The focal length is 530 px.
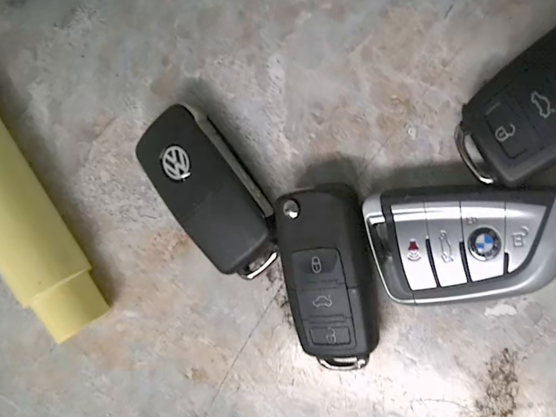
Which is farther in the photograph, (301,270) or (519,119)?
(301,270)

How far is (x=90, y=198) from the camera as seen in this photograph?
0.255 m

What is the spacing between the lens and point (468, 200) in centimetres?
17.2

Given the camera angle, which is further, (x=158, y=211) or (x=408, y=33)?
(x=158, y=211)

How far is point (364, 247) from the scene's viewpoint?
0.196m

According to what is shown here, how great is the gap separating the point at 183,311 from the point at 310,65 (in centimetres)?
11.3

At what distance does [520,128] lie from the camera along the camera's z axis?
0.531ft

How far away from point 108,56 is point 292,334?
13.6cm

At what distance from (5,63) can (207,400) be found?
0.170 meters

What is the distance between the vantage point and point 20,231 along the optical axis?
245mm

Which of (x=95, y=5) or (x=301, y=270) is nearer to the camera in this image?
(x=301, y=270)

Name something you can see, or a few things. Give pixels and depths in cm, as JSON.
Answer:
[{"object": "black VW key", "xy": [202, 188], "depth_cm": 21.3}, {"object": "silver key", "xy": [475, 243], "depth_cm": 17.3}, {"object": "black button key", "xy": [327, 274], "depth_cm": 19.6}]

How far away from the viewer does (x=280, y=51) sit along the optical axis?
0.692 ft

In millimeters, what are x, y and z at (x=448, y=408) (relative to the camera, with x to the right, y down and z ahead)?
(67, 73, 194)

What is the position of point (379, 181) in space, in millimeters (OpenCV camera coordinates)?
(40, -9, 198)

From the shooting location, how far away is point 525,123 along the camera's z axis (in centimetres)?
16.1

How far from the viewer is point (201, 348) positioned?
23.8 cm

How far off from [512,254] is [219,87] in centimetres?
13.0
